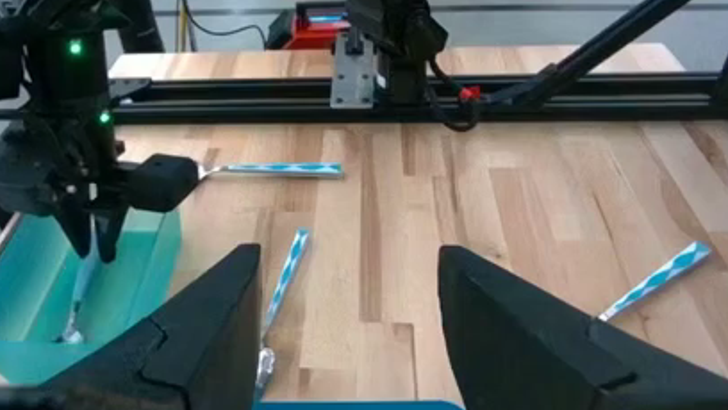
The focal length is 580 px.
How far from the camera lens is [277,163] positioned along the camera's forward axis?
626 mm

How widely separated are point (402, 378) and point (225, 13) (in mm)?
2762

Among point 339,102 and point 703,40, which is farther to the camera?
point 703,40

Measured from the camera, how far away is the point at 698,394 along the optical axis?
0.061m

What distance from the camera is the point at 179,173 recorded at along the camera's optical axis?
1.434ft

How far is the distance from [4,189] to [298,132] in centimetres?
34.3

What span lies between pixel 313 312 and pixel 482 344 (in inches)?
15.89

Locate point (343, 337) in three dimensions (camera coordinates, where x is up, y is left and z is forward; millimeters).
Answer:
(-104, 18, 464)

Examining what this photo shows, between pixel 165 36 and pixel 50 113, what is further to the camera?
pixel 165 36

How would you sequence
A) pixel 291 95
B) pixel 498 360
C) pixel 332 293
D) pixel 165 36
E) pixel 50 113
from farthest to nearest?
pixel 165 36, pixel 291 95, pixel 332 293, pixel 50 113, pixel 498 360

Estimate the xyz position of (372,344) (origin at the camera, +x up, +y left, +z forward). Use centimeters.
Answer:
(-10.8, -0.4, 46.0)

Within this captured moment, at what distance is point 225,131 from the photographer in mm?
668

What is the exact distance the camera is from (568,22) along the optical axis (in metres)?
2.718

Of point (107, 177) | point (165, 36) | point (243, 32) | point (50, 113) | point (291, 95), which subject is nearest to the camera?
point (50, 113)

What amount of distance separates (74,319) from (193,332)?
18.14 inches

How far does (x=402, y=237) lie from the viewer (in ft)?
1.789

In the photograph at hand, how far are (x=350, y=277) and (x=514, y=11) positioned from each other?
2.609 m

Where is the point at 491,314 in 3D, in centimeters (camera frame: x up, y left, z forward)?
(-1.5, -1.8, 8.5)

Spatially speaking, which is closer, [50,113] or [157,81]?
[50,113]

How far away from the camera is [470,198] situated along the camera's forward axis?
1.913 feet

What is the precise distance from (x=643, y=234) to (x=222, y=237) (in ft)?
1.260

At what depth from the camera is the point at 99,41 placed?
39.8 centimetres

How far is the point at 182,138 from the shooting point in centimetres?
65.9
